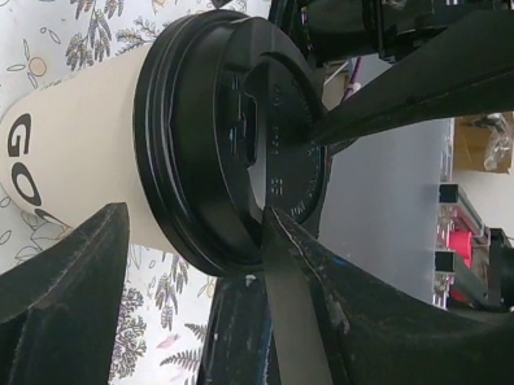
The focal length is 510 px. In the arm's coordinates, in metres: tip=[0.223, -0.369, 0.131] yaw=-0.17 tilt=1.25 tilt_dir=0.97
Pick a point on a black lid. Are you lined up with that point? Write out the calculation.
Black lid: pixel (225, 100)
Where the gripper would land, going straight down: (194, 217)
Gap right in the image ≈ 0.001 m
Gap up in the image ≈ 0.034 m
Image right, in the arm's axes = (cos(yaw), sin(yaw)) = (cos(-0.17), sin(-0.17)) = (0.986, -0.169)
Image up, in the arm's axes = (-sin(yaw), cos(yaw)) = (0.169, 0.986)
Move = gap right × image right + gap up × image up = 0.001 × (0.986, -0.169) + 0.034 × (0.169, 0.986) = (0.007, 0.033) m
New position = tip + move = (0.223, -0.369) + (0.007, 0.033) = (0.230, -0.336) m
Distance to move = √(0.007² + 0.033²) = 0.034 m
Lined up (within 0.02 m)? 0.034 ≥ 0.02, so no
